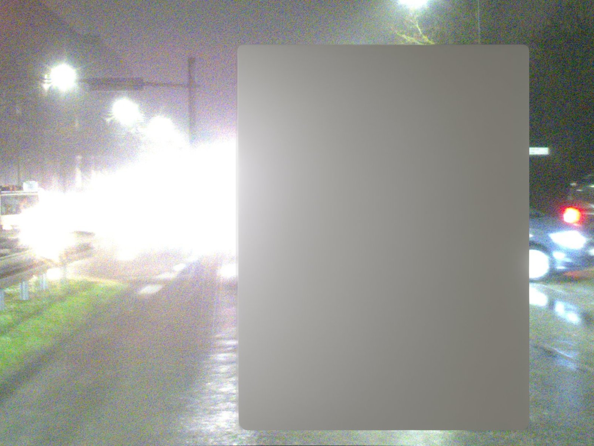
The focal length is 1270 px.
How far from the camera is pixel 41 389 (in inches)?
395

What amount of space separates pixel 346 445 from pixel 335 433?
18.9 inches

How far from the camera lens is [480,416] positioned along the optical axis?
29.8 ft

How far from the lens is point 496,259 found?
836 inches

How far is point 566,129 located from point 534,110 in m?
6.59

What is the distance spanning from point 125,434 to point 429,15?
52.1 meters

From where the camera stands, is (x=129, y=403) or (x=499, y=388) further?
(x=499, y=388)

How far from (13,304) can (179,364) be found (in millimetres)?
2841

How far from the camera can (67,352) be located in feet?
38.7

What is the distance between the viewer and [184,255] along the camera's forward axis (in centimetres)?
4203

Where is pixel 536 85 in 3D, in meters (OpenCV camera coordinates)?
(9.83, -5.60, 52.22)

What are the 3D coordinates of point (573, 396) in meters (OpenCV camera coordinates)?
(2.16, 1.34, 9.93)

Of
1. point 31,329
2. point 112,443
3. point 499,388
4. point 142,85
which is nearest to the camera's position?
point 112,443

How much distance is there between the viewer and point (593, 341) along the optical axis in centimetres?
1344

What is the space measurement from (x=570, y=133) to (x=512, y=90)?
1090 centimetres

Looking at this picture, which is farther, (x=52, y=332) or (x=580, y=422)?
(x=52, y=332)

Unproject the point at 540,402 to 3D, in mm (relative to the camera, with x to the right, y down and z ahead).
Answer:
(1826, 1336, 9542)

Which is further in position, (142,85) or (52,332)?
(142,85)

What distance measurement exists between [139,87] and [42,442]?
1508 inches

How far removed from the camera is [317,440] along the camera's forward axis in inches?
320

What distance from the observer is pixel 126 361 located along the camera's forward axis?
11.8m

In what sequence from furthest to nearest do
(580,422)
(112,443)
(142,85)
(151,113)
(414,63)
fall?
(414,63)
(142,85)
(151,113)
(580,422)
(112,443)

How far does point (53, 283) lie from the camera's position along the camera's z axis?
53.2 feet
